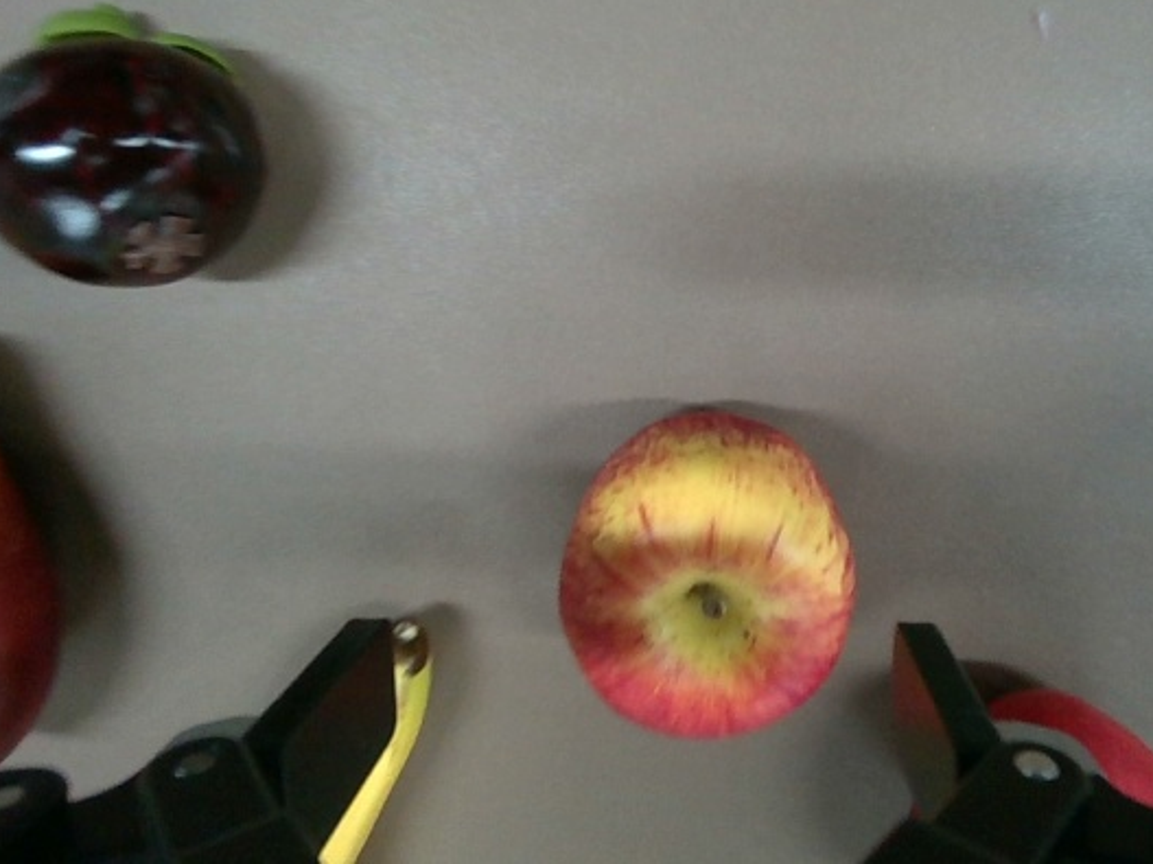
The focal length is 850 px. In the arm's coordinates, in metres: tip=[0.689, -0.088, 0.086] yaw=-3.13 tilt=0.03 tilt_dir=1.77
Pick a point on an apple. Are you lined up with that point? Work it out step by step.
Apple: pixel (709, 569)
Going straight down, the gripper lands at: (648, 619)
Error right in the picture ≈ 0.013 m
Error up in the picture ≈ 0.012 m
Picture right, in the arm's axes = (cos(yaw), sin(yaw)) = (cos(-3.13), sin(-3.13)) = (-1.000, -0.012)
Picture up, in the arm's axes = (-sin(yaw), cos(yaw)) = (0.012, -1.000)
Move = error right × picture right + error up × picture up = 0.013 × (-1.000, -0.012) + 0.012 × (0.012, -1.000) = (-0.013, -0.012) m
Target = tip + move = (0.689, -0.088) + (-0.013, -0.012) = (0.676, -0.100) m
Length of the move = √((-0.013)² + (-0.012)²) = 0.018 m
Lined up (within 0.02 m)? 0.018 < 0.02, so yes
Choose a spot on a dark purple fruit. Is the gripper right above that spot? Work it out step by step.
Dark purple fruit: pixel (119, 162)
Going straight down, the gripper lands at: (648, 619)
Error right in the picture ≈ -0.114 m
Error up in the picture ≈ 0.102 m
Picture right, in the arm's axes = (cos(yaw), sin(yaw)) = (cos(-3.13), sin(-3.13)) = (-1.000, -0.012)
Picture up, in the arm's axes = (-sin(yaw), cos(yaw)) = (0.012, -1.000)
Move = error right × picture right + error up × picture up = -0.114 × (-1.000, -0.012) + 0.102 × (0.012, -1.000) = (0.115, -0.101) m
Target = tip + move = (0.689, -0.088) + (0.115, -0.101) = (0.804, -0.189) m
Length of the move = √(0.115² + (-0.101)²) = 0.153 m
Lined up (within 0.02 m)? 0.153 ≥ 0.02, so no
